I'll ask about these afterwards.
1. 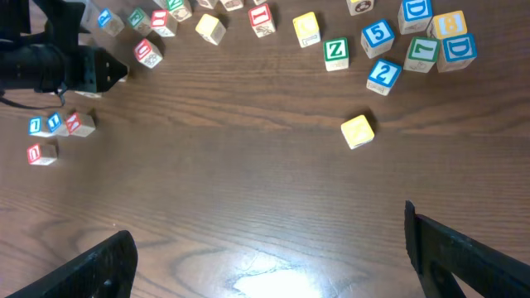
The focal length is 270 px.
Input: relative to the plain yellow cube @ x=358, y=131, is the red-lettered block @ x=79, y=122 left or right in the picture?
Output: Left.
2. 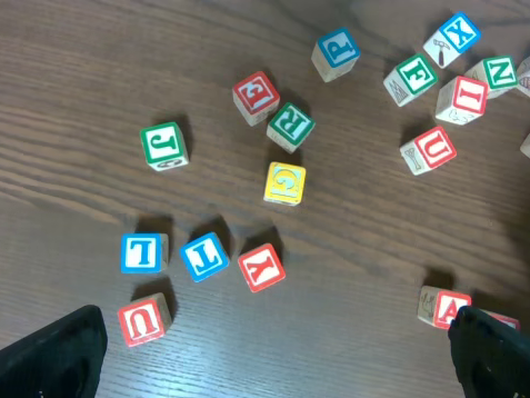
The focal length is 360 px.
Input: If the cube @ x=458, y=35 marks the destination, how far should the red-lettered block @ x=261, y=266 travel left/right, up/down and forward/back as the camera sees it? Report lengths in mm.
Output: 174 millimeters to the right / 199 millimeters up / 32 millimeters forward.
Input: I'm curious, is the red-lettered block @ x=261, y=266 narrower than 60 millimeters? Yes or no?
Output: Yes.
